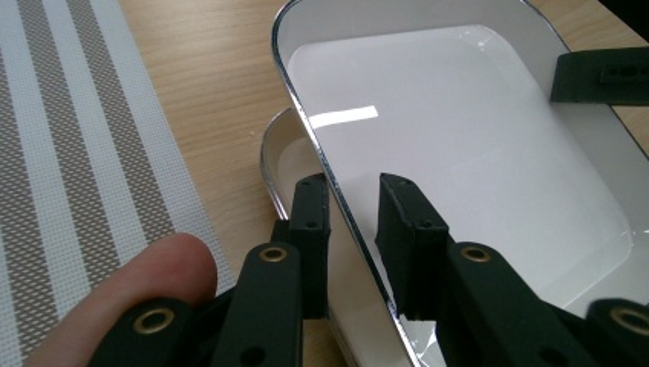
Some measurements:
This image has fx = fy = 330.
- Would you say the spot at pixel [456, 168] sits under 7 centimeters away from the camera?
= No.
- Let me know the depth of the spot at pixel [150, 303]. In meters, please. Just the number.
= 0.061
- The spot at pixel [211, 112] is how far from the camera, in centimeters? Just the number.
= 17.6
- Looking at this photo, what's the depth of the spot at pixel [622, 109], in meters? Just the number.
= 0.274
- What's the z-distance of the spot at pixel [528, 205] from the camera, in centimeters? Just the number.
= 16.2
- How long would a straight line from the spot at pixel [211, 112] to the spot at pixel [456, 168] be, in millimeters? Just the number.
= 129
